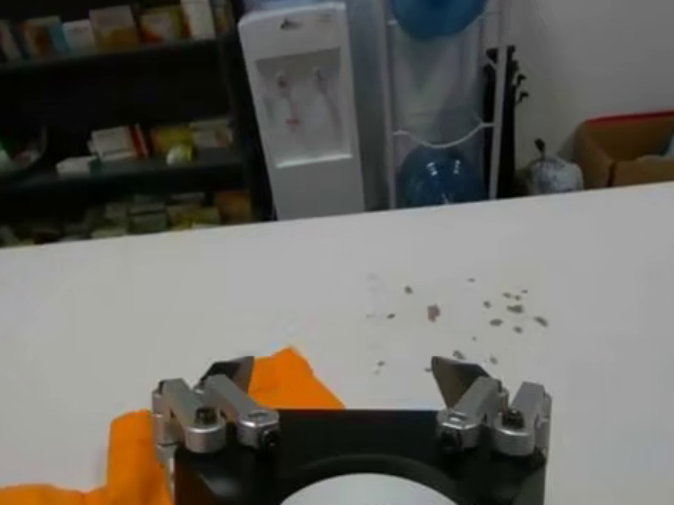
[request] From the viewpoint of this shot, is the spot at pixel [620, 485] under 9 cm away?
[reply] nope
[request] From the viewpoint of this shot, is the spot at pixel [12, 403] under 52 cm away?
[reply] yep
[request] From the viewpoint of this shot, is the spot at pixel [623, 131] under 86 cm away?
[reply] nope
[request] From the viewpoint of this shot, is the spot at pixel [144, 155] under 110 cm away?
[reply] nope
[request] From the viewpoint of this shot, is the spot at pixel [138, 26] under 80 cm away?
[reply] nope
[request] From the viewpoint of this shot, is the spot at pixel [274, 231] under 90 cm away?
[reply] yep
